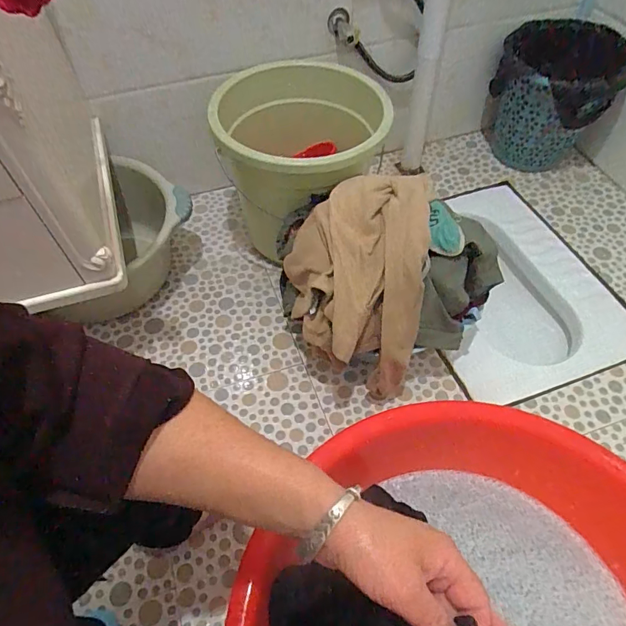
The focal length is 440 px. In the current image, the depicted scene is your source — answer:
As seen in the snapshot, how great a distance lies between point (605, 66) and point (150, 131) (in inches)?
38.25

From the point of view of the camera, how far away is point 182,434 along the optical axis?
0.27m

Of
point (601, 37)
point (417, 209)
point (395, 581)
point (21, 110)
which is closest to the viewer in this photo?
point (395, 581)

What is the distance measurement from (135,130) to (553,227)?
3.135ft

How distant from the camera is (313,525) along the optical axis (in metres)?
0.26

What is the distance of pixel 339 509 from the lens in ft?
0.87

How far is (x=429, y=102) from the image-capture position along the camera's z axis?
1.12 meters

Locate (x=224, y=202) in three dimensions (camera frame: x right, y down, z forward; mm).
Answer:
(-212, -260, 1081)

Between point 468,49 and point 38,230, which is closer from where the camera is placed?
point 38,230

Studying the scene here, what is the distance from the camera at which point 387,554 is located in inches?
9.89

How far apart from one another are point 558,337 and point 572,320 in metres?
0.06

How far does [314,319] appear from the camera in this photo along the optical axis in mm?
686

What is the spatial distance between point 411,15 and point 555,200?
0.53m

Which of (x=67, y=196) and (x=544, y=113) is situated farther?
(x=544, y=113)

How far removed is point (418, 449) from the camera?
620 millimetres

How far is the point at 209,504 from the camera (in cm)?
27.4

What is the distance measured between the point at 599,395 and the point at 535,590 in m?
0.38

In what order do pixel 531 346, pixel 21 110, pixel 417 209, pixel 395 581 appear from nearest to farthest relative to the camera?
pixel 395 581 < pixel 21 110 < pixel 417 209 < pixel 531 346

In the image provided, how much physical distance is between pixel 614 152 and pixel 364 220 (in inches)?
31.77

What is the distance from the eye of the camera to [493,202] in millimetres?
1093

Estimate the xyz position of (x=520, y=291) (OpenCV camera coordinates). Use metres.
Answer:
(0.425, -0.039, 0.910)

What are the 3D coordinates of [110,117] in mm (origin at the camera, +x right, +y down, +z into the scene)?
(-415, -395, 939)

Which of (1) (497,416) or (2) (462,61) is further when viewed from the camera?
(2) (462,61)
